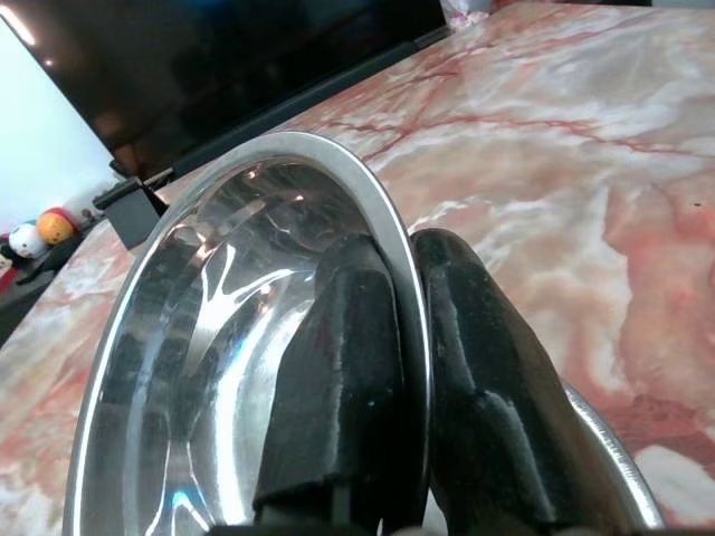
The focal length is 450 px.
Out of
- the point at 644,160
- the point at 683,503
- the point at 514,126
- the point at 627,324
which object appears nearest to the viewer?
the point at 683,503

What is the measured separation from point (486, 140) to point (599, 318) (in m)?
0.239

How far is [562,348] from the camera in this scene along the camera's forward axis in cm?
21.1

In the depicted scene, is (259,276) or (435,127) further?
(435,127)

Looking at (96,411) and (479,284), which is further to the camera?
(96,411)

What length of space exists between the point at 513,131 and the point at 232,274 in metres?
0.320

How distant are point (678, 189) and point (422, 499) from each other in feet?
0.874

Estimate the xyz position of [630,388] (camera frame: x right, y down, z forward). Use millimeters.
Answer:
(112, 52, 182)

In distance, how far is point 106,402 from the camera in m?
0.161

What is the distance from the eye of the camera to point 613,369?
191mm

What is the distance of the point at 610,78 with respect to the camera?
390mm

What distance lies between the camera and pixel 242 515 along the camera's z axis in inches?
5.61

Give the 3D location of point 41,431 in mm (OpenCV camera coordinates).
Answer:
(-261, 142, 374)

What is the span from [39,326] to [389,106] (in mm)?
565

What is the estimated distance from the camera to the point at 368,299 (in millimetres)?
66

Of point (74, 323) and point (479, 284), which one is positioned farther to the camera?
point (74, 323)

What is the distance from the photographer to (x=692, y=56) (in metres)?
0.356

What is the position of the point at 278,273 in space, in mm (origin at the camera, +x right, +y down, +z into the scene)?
(-27, 4, 158)

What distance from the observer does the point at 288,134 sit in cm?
12.3

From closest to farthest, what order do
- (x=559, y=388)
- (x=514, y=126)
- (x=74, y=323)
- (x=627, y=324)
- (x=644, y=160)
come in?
1. (x=559, y=388)
2. (x=627, y=324)
3. (x=644, y=160)
4. (x=514, y=126)
5. (x=74, y=323)

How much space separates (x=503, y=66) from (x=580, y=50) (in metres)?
0.094

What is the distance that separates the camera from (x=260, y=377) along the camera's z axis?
158 mm
